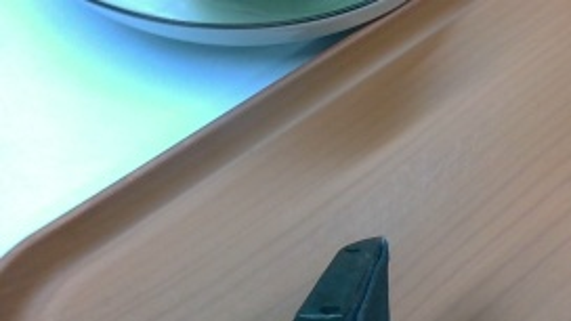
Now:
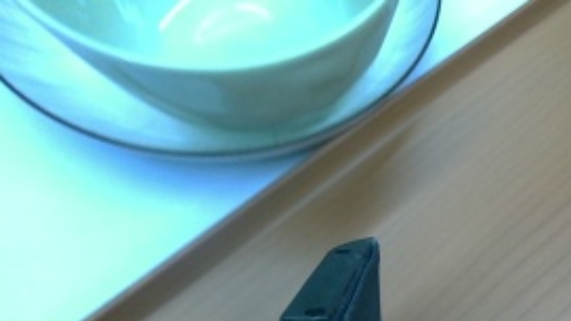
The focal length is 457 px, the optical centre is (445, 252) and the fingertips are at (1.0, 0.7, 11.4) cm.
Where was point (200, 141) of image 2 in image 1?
[206, 9]
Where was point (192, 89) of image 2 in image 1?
out of view
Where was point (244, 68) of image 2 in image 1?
out of view
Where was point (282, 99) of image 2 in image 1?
out of view
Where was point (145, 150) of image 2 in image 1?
[142, 17]
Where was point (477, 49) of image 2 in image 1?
out of view
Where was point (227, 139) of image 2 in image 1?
[238, 8]
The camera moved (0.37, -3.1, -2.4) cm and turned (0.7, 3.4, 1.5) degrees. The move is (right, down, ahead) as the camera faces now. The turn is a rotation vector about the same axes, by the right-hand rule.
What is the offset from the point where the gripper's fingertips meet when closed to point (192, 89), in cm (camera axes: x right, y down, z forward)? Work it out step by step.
Same point in image 1: out of view, so can't triangulate
Depth by eye ≈ 13.8 cm
Right of the camera = (x − centre x) × depth ÷ focal length = (192 − 445) × 13.8 ÷ 457 = -7.6 cm
Down from the camera = (y − centre y) × depth ÷ focal length = (89 − 252) × 13.8 ÷ 457 = -4.9 cm
Offset = (right, down, depth) − fingertips = (-7.6, -4.9, 13.8) − (1.0, 0.7, 11.4) = (-8.6, -5.6, 2.4) cm
Would the fingertips close on that exact spot? no
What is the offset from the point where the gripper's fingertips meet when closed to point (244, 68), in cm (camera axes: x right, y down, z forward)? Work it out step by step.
Same point in image 1: out of view, so can't triangulate
Depth by eye ≈ 12.9 cm
Right of the camera = (x − centre x) × depth ÷ focal length = (244 − 445) × 12.9 ÷ 457 = -5.7 cm
Down from the camera = (y − centre y) × depth ÷ focal length = (68 − 252) × 12.9 ÷ 457 = -5.2 cm
Offset = (right, down, depth) − fingertips = (-5.7, -5.2, 12.9) − (1.0, 0.7, 11.4) = (-6.7, -5.9, 1.5) cm
Would the fingertips close on that exact spot? no
